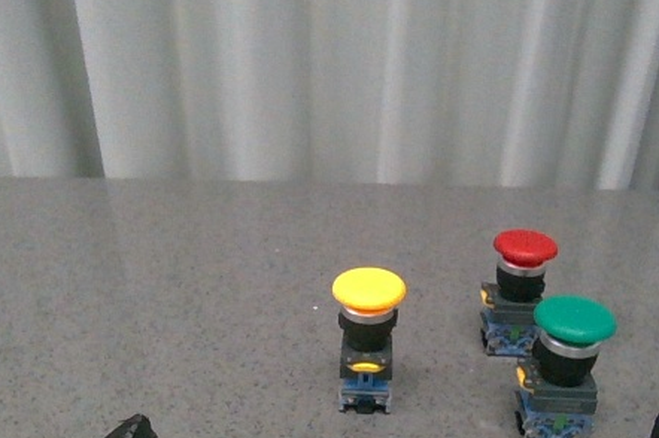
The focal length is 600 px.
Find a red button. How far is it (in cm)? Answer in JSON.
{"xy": [524, 246], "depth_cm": 35.4}
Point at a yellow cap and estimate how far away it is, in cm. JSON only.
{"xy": [361, 289], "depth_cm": 30.7}
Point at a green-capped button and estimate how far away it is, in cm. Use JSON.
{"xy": [573, 319], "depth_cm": 27.3}
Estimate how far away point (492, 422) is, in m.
0.324
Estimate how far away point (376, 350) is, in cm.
31.6
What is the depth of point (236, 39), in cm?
61.1
